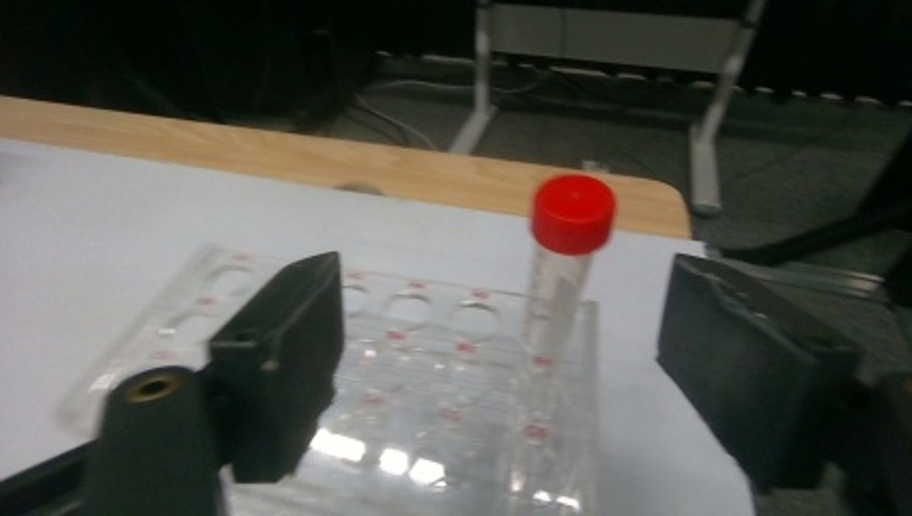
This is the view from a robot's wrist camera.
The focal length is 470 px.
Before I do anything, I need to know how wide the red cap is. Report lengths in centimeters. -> 1.9 centimeters
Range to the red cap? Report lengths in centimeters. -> 11.6 centimeters
